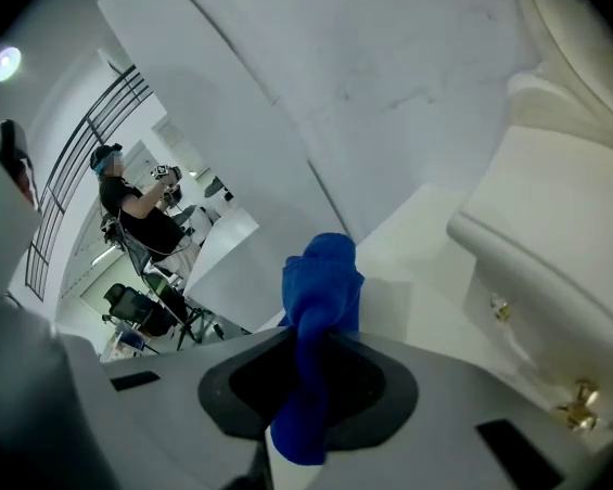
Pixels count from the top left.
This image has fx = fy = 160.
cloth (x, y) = (317, 302)
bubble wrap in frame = no
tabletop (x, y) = (435, 292)
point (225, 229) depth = 82.5 centimeters
